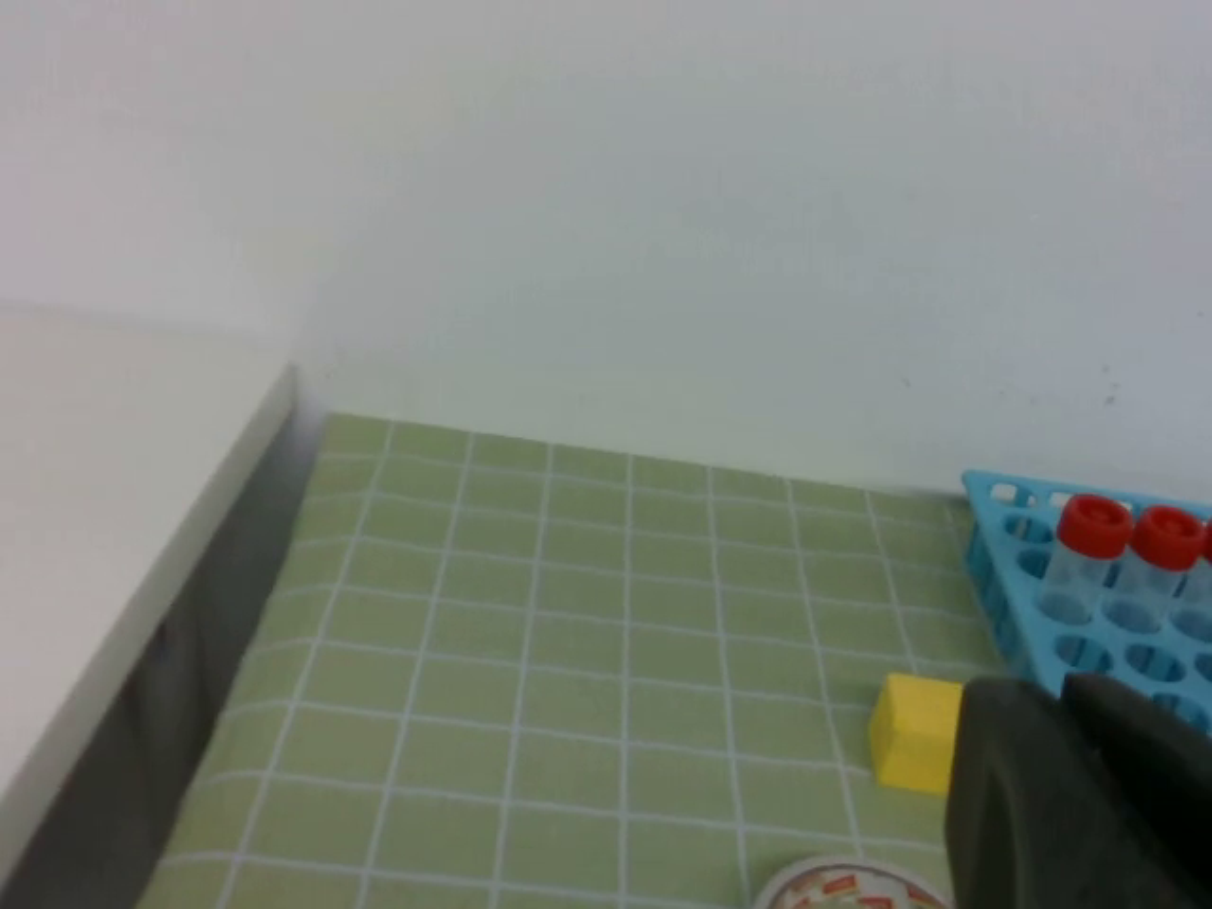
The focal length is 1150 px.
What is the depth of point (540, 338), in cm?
70.3
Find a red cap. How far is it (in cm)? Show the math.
Location: (1095, 525)
Endpoints: (1086, 556), (1105, 498)
Span in pixels = sqrt((1105 - 1086)^2 + (556 - 498)^2) = 61 px
Actual span: about 3.0 cm
Distance = focal length * actual span / span in pixels = 1150 * 3.0 / 61 = 56.6 cm
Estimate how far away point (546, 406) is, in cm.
72.8
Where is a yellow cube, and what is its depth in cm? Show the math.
Location: (915, 718)
Endpoints: (905, 786), (920, 679)
Span in pixels = sqrt((920 - 905)^2 + (786 - 679)^2) = 108 px
Actual span: about 4.8 cm
Distance = focal length * actual span / span in pixels = 1150 * 4.8 / 108 = 51.1 cm
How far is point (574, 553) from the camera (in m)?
0.645
